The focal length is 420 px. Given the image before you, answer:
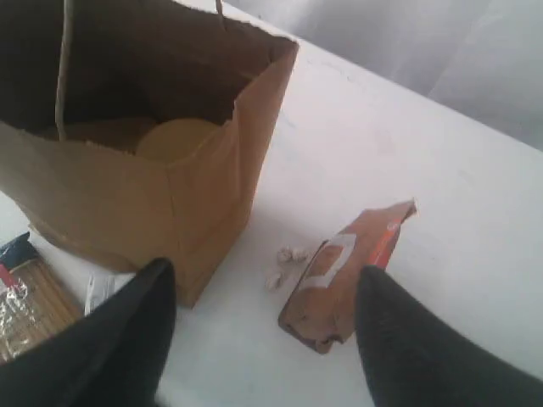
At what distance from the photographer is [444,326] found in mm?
90

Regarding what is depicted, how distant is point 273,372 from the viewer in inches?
17.17

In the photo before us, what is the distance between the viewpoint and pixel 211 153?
253mm

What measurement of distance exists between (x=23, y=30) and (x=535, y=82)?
680mm

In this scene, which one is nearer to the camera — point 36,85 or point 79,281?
point 36,85

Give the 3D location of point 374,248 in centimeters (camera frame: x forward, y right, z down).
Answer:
(35.3, 8.8, 5.4)

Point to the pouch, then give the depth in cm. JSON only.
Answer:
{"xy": [339, 276], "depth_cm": 36.4}

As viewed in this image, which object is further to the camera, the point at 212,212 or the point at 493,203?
the point at 493,203

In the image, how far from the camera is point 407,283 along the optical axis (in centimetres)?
49.8

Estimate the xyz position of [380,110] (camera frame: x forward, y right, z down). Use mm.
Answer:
(636, 167, -112)

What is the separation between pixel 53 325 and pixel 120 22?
0.915ft

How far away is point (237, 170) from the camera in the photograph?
31.6 cm

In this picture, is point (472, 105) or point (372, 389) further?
point (472, 105)

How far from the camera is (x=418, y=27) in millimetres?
670

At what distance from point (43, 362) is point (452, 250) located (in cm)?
53.3

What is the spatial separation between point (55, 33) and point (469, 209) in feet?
1.680

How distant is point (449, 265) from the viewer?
51.4 cm

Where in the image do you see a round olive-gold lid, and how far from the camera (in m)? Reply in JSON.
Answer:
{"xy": [173, 140], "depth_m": 0.372}

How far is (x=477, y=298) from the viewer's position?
1.629ft
